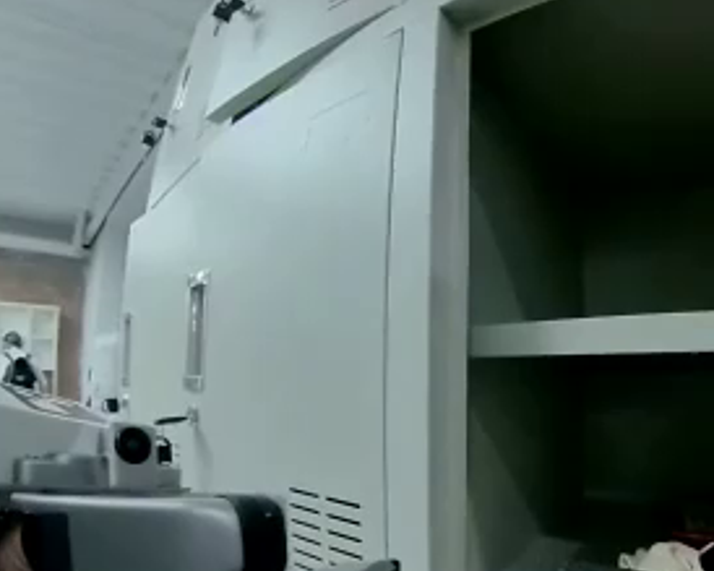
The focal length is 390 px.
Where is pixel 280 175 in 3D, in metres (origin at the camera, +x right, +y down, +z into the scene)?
(-0.062, -0.087, 0.328)

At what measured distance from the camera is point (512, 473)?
263mm

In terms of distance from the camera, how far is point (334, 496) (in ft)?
0.737

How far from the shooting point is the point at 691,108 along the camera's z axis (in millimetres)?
251

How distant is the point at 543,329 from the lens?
194 millimetres

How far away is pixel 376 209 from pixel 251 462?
211 mm

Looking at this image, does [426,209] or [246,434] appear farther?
[246,434]

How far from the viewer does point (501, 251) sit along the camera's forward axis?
28.5 cm

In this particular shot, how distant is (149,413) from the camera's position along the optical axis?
0.492 metres

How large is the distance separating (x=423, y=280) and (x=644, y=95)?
0.256 metres

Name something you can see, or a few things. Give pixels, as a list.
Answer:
- belongings (707, 556)

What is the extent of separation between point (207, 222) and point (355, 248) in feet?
0.775

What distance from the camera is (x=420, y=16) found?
25.5cm

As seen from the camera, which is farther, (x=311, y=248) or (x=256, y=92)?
(x=256, y=92)

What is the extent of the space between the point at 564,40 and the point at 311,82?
0.646ft

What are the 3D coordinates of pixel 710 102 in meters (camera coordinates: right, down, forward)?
(0.274, -0.172, 0.238)

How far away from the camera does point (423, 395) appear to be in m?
0.189

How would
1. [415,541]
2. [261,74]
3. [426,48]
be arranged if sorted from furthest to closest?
1. [261,74]
2. [426,48]
3. [415,541]
